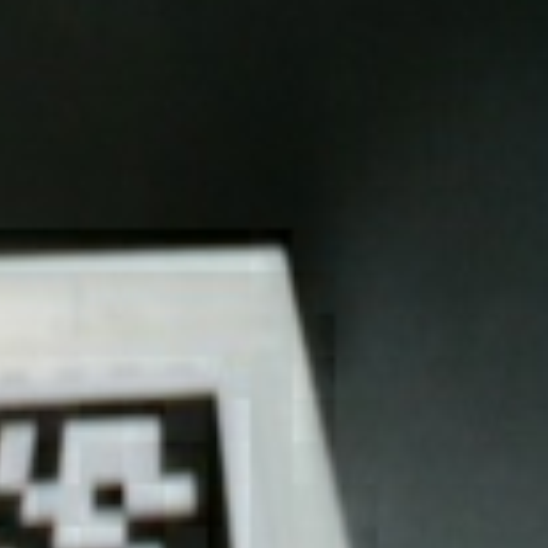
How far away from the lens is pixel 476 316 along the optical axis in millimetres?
107

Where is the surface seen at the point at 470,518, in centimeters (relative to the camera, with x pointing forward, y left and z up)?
(11.2, -2.5, -1.7)

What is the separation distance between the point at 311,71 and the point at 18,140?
0.04 m

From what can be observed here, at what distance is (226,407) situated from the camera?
0.07 m

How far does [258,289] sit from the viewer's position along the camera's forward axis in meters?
0.08

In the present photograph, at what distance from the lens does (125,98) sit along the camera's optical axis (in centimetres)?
9.7

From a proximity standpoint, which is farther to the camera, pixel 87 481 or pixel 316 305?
pixel 316 305

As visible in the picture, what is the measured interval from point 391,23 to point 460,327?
0.02 m

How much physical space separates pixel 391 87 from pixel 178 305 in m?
0.03

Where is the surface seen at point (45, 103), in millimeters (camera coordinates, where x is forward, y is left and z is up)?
(96, 27, 11)

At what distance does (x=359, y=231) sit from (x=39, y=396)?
0.151 ft

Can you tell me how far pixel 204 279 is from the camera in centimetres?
8.3

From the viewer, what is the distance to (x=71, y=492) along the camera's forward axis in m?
0.06

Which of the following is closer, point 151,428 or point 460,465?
point 151,428

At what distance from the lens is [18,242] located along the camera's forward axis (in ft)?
0.32

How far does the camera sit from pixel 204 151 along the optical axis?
99 mm

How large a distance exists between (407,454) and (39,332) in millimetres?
52

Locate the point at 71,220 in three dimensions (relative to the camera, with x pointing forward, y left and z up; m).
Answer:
(0.098, 0.024, 0.004)

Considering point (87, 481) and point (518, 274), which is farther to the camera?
point (518, 274)

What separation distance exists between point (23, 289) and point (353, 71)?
42mm

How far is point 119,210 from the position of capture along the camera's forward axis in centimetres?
9.9
